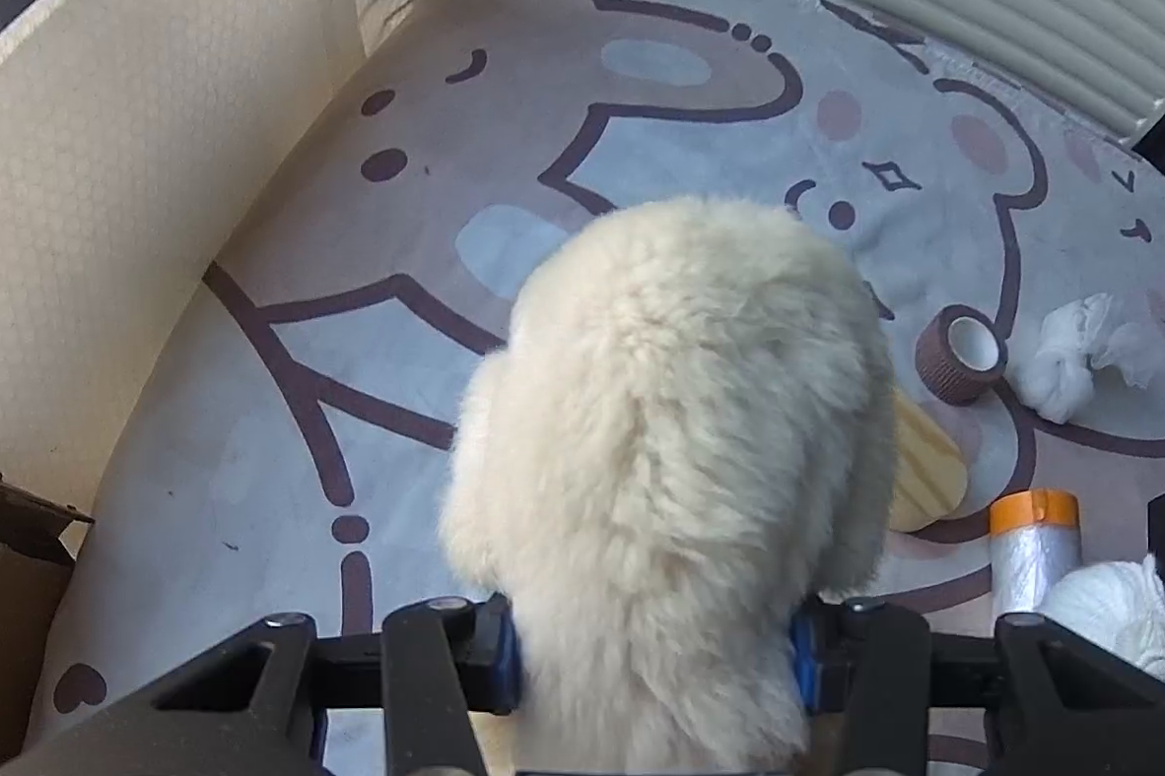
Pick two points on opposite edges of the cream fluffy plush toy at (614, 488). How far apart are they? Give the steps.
Real size ≈ 8.0 cm
Edges: (448, 495), (892, 478)
Apparent size = √((892 − 448)² + (495 − 478)²) = 444 px
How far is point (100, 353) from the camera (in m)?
0.255
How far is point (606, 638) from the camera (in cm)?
10.5
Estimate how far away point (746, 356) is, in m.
0.119
